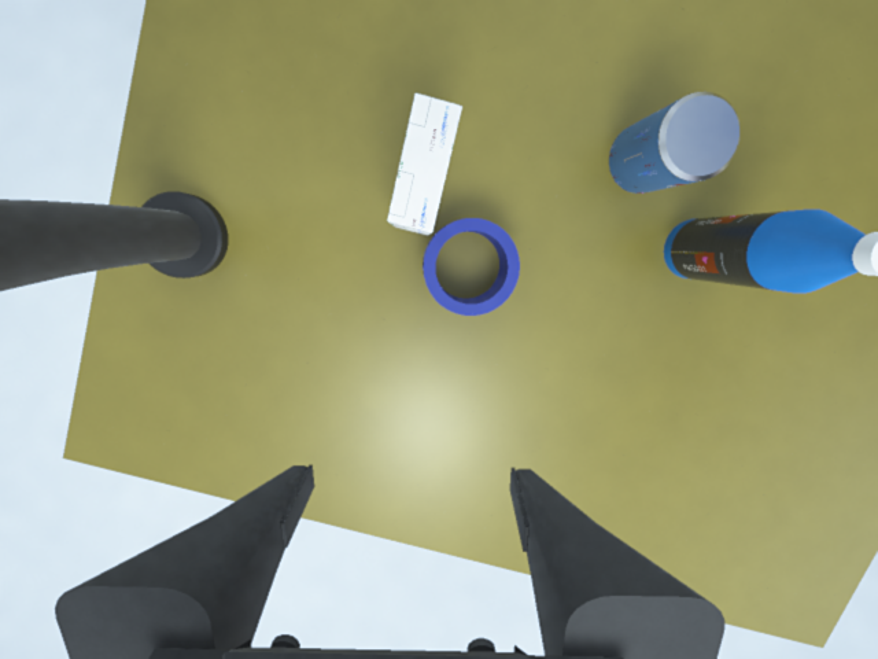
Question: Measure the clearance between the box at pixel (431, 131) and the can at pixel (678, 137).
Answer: 7 in

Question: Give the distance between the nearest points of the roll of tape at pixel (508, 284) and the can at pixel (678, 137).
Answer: 5 in

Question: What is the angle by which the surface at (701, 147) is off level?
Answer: 0°

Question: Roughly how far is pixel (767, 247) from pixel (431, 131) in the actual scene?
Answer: 11 in

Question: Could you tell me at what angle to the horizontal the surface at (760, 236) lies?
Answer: 90°

